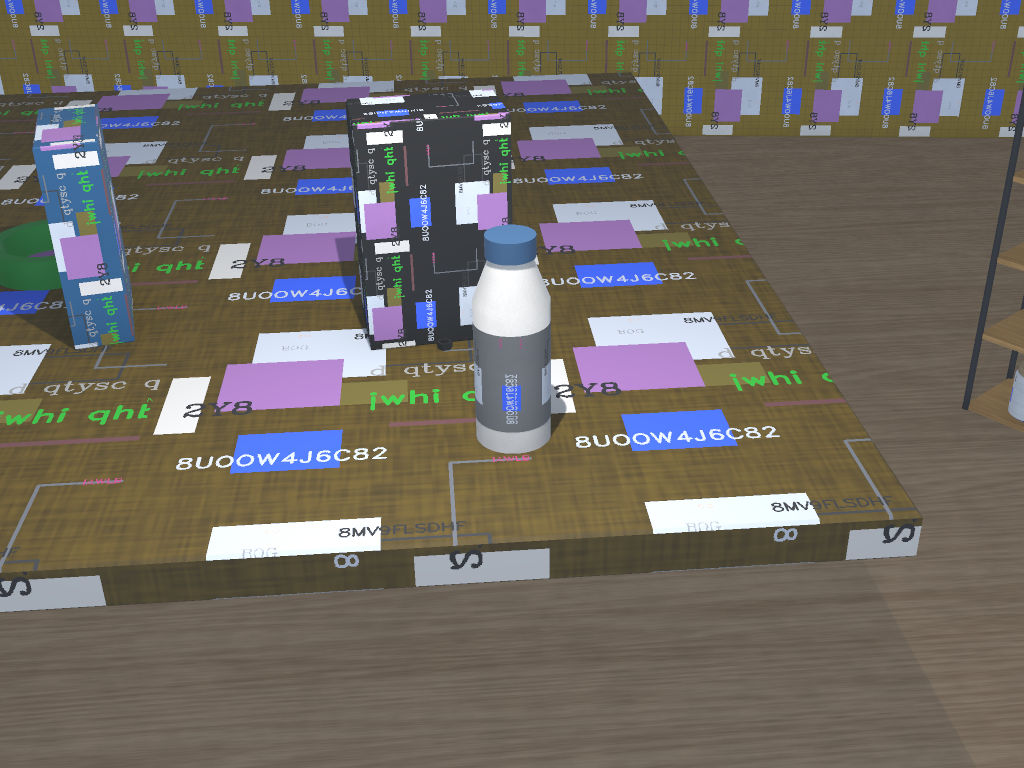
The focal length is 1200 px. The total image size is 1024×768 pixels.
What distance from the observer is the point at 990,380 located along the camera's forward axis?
2.572 meters

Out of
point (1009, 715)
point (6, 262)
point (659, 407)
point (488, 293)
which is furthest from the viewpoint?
point (1009, 715)

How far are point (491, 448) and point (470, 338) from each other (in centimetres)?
15.0

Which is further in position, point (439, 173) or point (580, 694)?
point (580, 694)

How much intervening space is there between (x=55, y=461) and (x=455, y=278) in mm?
288

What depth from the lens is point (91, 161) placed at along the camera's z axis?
80.0 centimetres

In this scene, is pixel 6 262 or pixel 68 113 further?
pixel 6 262

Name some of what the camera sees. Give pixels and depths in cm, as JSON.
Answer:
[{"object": "box", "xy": [84, 224], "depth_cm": 81.8}]

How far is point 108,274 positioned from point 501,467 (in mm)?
329

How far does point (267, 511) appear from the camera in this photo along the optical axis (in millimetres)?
677

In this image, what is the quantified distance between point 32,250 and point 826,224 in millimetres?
2717

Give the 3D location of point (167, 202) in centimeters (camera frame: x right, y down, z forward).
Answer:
(-32.3, -17.0, 112.3)

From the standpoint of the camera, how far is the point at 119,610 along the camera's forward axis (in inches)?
76.54

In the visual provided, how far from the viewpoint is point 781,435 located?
0.740 metres

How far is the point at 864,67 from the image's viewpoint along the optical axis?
3.966 m

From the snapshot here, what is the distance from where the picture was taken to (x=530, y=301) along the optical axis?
26.92 inches

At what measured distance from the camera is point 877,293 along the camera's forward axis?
2.969 m

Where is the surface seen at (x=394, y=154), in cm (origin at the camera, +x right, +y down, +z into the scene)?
(-7.7, -15.1, 78.5)
